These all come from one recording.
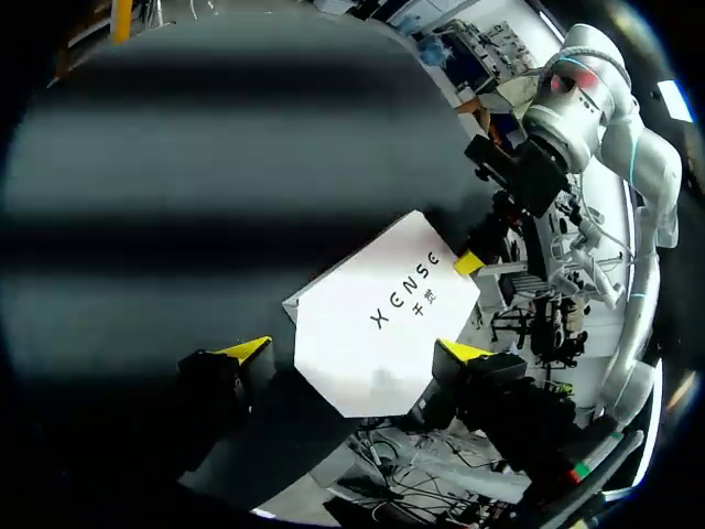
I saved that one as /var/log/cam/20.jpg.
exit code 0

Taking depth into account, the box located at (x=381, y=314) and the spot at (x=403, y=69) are 60 cm apart.
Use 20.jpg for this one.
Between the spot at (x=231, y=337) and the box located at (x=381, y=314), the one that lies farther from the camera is the box located at (x=381, y=314).
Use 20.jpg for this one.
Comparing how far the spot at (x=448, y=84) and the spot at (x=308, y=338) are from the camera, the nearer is the spot at (x=308, y=338).
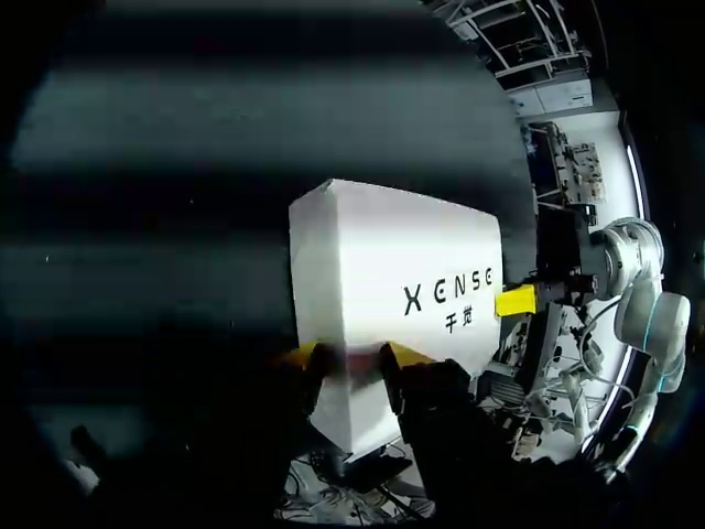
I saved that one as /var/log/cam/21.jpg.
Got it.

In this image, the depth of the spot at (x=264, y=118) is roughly 11 cm.
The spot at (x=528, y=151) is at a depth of 261 cm.
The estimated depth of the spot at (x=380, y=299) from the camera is 10 cm.
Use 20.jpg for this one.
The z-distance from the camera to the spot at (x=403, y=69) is 45 cm.
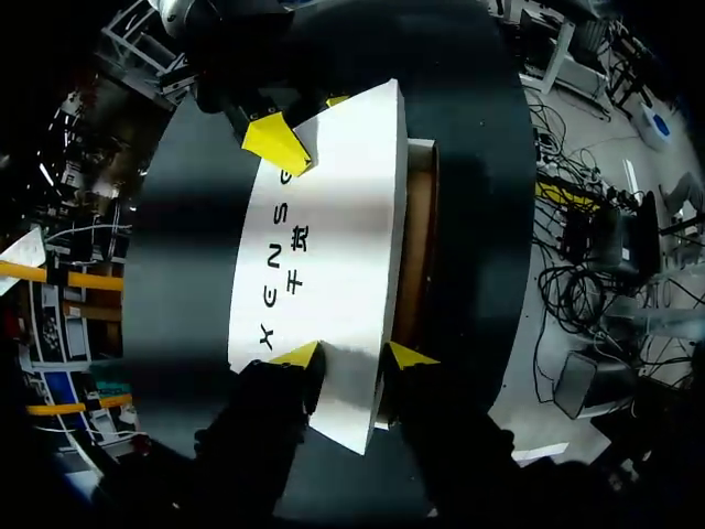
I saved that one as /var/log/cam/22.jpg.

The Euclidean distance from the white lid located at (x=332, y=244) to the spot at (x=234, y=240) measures 16 cm.
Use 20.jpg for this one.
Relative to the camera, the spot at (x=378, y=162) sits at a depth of 32 cm.
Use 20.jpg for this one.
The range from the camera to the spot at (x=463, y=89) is 279 cm.
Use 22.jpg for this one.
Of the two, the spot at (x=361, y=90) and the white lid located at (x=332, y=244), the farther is the spot at (x=361, y=90).
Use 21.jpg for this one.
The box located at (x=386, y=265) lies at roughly 10 cm from the camera.
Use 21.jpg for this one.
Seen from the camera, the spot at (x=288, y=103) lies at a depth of 12 cm.
